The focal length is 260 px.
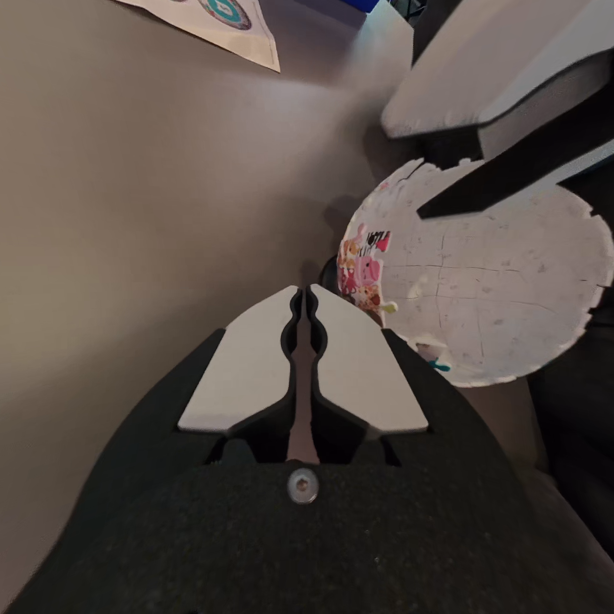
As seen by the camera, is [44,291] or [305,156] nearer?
[44,291]

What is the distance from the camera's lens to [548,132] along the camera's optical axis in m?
0.09

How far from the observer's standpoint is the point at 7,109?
0.12 metres

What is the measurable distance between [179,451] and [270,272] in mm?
126

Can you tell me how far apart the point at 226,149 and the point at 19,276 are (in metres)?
0.14

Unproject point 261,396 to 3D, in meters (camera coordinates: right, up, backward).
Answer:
(-0.012, -0.024, -0.071)

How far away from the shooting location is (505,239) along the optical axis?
16.6 centimetres

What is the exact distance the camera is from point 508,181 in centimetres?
9.2

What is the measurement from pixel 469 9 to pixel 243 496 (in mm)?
101

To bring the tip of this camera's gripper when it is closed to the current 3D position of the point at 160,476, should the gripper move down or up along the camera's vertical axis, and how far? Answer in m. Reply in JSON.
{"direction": "down", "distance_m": 0.045}

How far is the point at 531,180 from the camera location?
8.9 centimetres

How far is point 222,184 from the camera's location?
16.9 cm

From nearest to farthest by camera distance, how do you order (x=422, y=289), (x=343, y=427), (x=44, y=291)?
(x=343, y=427), (x=44, y=291), (x=422, y=289)

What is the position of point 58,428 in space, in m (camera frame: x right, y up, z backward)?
(-0.096, -0.047, -0.100)

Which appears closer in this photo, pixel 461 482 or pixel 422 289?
pixel 461 482

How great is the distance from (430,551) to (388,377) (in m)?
0.04

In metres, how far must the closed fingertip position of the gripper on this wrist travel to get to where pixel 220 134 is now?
0.13

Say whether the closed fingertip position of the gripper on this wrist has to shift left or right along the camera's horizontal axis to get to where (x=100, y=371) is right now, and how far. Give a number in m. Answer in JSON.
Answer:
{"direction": "left", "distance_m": 0.088}

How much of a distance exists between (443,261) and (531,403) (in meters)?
0.29

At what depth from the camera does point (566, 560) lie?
0.582ft

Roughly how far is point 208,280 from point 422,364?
119 millimetres

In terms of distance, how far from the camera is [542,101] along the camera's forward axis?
0.09 meters

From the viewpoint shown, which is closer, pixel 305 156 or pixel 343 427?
pixel 343 427

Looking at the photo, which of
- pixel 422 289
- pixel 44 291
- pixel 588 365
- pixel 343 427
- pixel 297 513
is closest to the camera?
pixel 297 513

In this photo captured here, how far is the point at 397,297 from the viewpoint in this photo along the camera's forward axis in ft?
0.63

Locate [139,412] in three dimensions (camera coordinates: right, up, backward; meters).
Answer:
(-0.043, -0.027, -0.066)

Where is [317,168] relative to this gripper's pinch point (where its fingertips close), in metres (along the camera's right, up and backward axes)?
(0.010, 0.111, -0.081)
